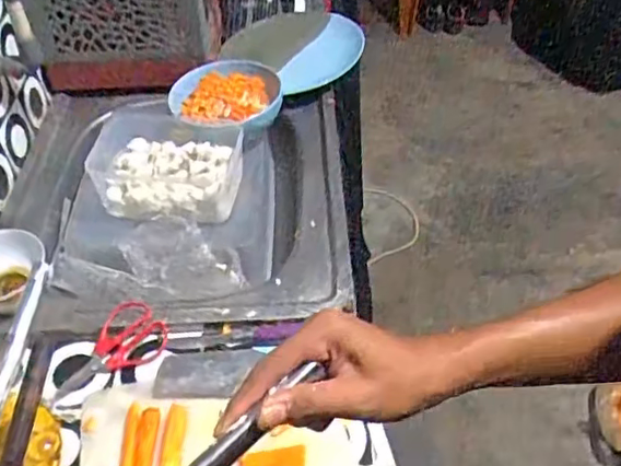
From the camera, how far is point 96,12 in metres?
1.056

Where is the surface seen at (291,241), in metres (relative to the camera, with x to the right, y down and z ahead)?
(-0.027, 0.012, 0.918)

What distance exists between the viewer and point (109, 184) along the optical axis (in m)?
0.904

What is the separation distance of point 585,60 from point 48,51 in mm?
2231

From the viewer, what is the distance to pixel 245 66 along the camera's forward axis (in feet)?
3.496

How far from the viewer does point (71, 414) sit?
0.751 meters

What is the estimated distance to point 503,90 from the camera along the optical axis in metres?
2.476

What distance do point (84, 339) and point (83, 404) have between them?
9.5cm

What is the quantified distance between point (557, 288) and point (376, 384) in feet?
5.958

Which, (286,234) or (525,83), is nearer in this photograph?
(286,234)

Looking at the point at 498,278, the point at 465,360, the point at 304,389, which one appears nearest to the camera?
the point at 304,389

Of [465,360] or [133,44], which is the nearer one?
[465,360]

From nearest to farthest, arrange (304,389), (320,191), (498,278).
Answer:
(304,389), (320,191), (498,278)

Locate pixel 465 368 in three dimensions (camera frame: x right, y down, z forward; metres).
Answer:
(0.098, 0.086, 0.410)

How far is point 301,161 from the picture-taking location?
3.312 ft

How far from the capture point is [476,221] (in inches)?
89.67

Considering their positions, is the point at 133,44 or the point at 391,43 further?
the point at 391,43

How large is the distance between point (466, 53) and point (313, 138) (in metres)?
1.864

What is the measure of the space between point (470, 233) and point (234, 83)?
139.2cm

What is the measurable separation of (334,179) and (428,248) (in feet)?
3.818

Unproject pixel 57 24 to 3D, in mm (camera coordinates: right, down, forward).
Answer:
(-415, -341, 1057)

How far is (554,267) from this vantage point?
2.058m

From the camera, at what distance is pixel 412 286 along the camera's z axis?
2101 mm
